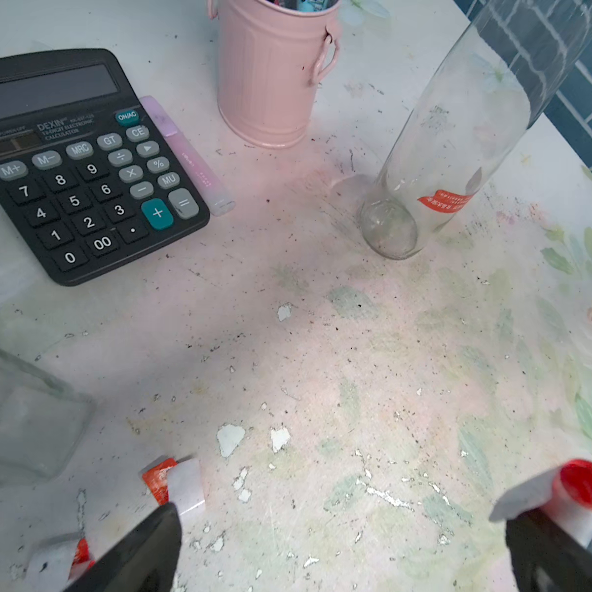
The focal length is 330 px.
Operator: The red label seen at x=444, y=202: how do the jaws need to move on all three axes to get there?
Robot: right: 3.1 inches, then up: 1.8 inches, then forward: 7.9 inches
